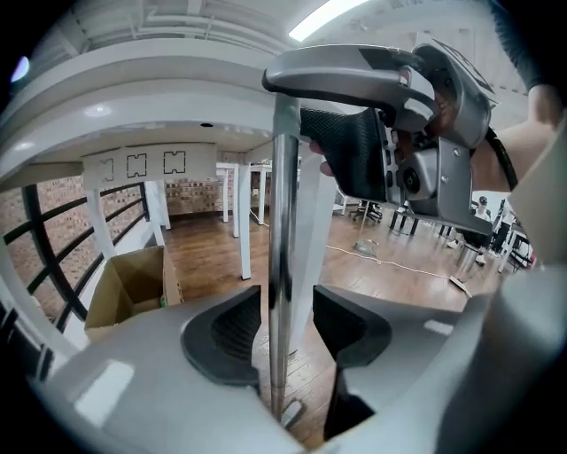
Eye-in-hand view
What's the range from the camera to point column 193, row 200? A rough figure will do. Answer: 1.53 meters
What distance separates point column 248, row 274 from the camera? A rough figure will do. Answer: 0.77 meters
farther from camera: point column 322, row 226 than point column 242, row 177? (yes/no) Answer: no
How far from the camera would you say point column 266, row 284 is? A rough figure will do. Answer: 0.76 meters
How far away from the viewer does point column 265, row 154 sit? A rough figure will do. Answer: 0.38 meters
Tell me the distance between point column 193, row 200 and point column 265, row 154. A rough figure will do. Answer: 1.62 meters
